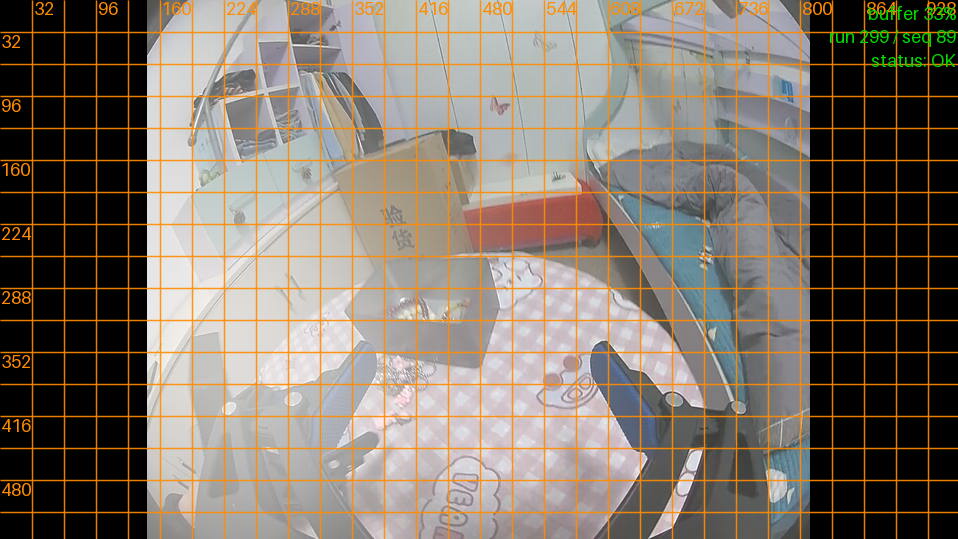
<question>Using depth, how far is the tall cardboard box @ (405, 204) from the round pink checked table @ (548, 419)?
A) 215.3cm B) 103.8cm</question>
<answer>B</answer>
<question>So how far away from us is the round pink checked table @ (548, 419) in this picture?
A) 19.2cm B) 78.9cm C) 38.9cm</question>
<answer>A</answer>
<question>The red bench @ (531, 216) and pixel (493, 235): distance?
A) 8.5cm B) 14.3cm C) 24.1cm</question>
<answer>C</answer>
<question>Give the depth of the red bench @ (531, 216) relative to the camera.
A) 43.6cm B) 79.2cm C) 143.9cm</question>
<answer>C</answer>
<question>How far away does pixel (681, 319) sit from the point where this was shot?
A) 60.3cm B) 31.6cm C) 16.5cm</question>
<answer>A</answer>
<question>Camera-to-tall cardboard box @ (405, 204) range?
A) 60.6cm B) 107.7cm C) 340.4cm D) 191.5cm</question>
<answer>B</answer>
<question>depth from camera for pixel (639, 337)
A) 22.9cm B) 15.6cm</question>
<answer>A</answer>
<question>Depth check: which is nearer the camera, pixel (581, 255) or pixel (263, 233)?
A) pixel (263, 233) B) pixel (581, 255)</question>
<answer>A</answer>
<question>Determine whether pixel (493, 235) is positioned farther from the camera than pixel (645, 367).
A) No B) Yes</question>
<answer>B</answer>
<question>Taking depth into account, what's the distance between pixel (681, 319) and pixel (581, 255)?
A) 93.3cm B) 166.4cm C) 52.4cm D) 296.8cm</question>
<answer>A</answer>
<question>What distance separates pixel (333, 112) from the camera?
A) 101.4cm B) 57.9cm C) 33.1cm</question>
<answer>A</answer>
